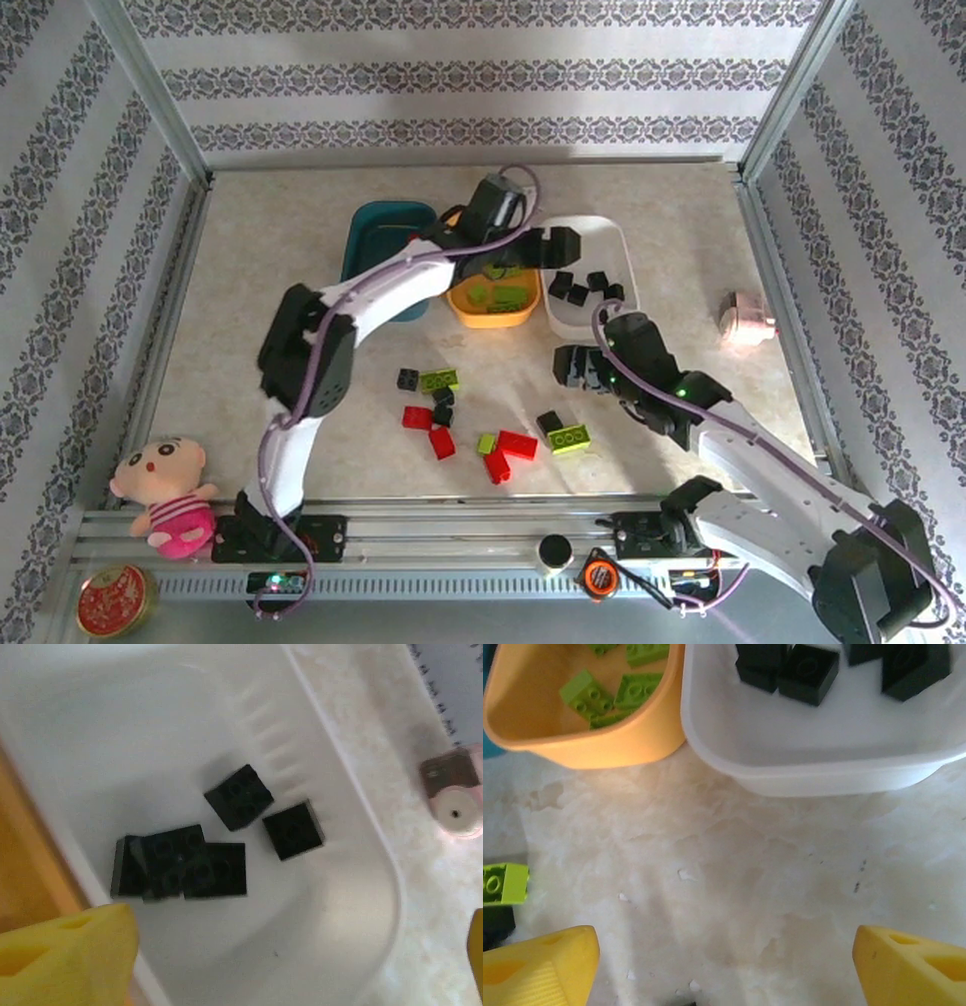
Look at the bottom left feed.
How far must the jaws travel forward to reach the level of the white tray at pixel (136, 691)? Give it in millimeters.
About 175 millimeters.
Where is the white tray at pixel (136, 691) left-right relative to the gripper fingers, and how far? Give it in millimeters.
Left: 104 millimeters.
